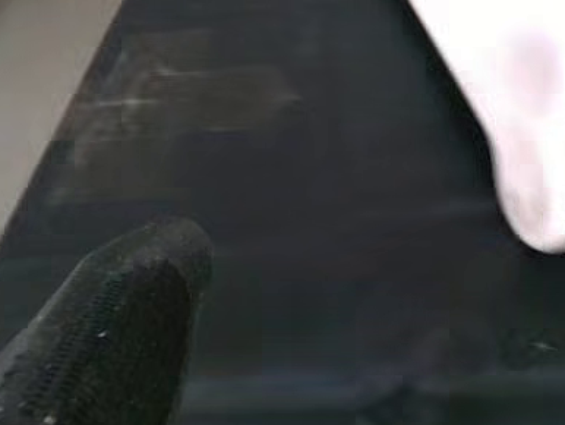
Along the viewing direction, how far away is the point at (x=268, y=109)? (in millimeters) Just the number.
333
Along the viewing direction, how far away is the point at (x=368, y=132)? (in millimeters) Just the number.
304
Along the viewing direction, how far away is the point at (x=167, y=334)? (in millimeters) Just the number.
84
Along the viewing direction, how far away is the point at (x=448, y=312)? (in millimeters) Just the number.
233
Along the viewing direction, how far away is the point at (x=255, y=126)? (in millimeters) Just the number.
325
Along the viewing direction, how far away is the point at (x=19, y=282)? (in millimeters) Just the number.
281
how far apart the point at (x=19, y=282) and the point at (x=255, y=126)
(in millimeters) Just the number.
132
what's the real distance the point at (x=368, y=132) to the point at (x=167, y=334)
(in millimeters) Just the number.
235
